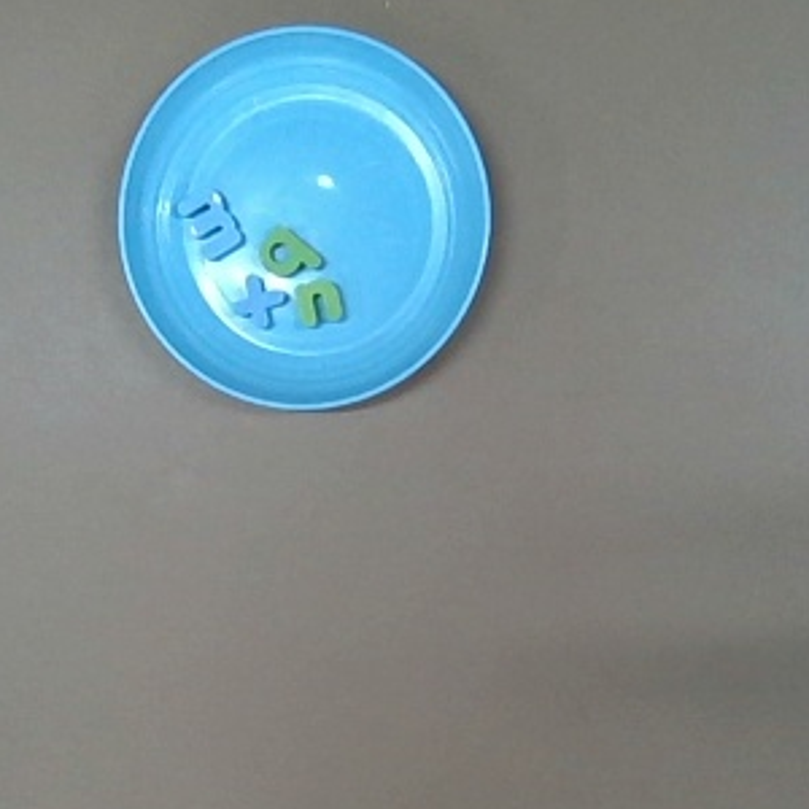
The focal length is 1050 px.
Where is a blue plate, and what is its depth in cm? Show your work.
Pixel: (306, 187)
Opposite edges: (304, 28), (304, 408)
Span in pixels = 408 − 28 = 380 px
Physical span ≈ 19.9 cm
Depth = focal length × physical span ÷ span in pixels = 1050 × 19.9 ÷ 380 = 55.0 cm
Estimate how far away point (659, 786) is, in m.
0.61
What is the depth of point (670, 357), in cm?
57.7
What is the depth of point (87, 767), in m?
0.63
